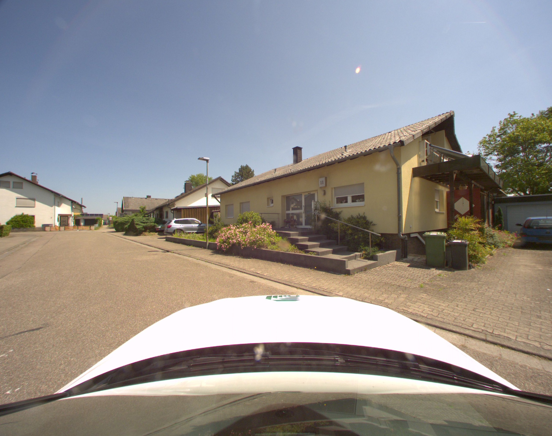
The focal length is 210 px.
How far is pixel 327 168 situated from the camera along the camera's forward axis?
33.7 ft

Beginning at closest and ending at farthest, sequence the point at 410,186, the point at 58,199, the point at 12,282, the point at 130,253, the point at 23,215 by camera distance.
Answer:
the point at 12,282 → the point at 410,186 → the point at 130,253 → the point at 23,215 → the point at 58,199

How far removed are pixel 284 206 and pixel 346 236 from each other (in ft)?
18.2

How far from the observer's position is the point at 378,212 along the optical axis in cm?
830

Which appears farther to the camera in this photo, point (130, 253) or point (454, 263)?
point (130, 253)

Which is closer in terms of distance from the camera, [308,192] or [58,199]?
[308,192]

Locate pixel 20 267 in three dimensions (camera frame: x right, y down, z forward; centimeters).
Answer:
(-854, 166, 681)

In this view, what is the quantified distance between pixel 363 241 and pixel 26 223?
49201mm

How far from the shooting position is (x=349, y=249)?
759 cm

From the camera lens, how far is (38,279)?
5.38 meters

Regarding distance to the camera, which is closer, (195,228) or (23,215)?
(195,228)

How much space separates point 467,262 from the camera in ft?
20.0

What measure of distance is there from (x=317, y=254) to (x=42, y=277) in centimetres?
756

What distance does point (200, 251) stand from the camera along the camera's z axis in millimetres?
9803

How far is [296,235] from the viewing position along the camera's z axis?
8.44m

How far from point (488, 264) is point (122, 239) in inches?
903

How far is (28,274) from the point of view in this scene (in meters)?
5.88

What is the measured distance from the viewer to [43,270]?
644 cm

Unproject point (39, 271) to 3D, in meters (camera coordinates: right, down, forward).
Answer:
(-7.26, 1.63, 6.25)

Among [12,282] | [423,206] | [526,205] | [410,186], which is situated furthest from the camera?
[526,205]

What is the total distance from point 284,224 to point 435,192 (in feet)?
27.0

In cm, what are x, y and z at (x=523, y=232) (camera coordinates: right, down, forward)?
(1144, 73, 971)

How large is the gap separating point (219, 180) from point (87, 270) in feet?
70.9
